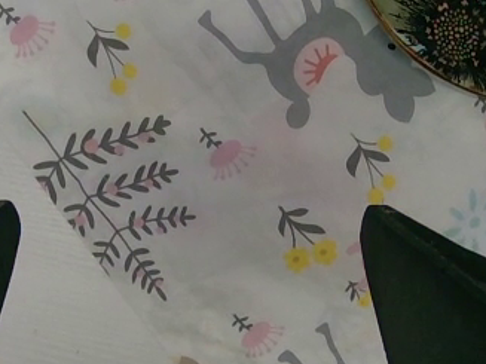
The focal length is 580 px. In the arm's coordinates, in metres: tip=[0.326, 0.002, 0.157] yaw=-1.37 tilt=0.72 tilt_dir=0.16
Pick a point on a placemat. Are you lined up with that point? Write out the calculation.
Placemat: pixel (189, 81)
Where the gripper would land if it went straight down: (192, 138)
Gap right in the image ≈ -0.001 m
Gap up in the image ≈ 0.028 m
Image right, in the arm's axes = (cos(yaw), sin(yaw)) = (cos(-1.37), sin(-1.37)) = (0.199, -0.980)
Image up, in the arm's axes = (-sin(yaw), cos(yaw)) = (0.980, 0.199)
Move = gap right * image right + gap up * image up = -0.001 * (0.199, -0.980) + 0.028 * (0.980, 0.199) = (0.027, 0.007) m
Goal = tip + move = (0.326, 0.002) + (0.027, 0.007) = (0.353, 0.009) m
Distance to move = sqrt(0.027^2 + 0.007^2) = 0.028 m
Lined up (within 0.02 m)? 0.028 >= 0.02, so no
